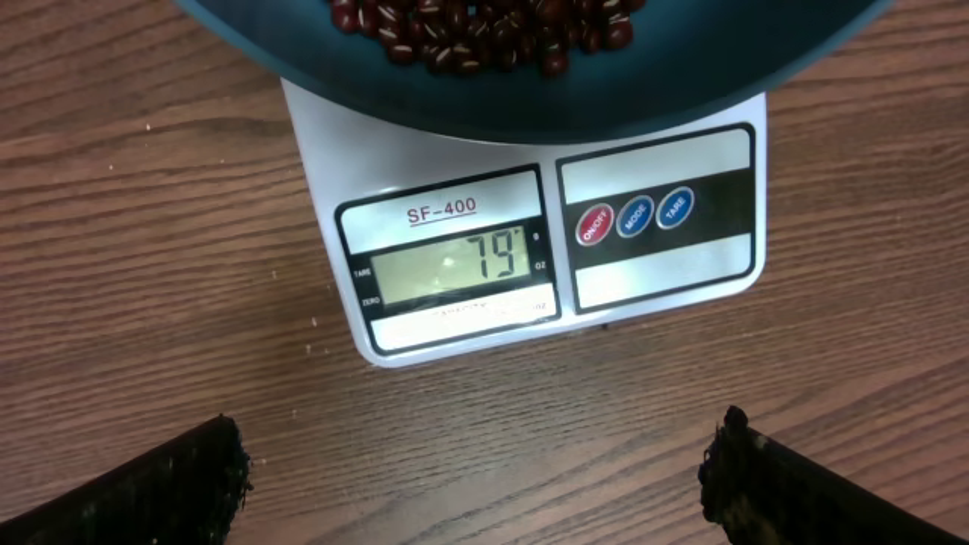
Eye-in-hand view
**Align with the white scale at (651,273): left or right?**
right

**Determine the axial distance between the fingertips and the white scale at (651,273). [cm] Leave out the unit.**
9.0

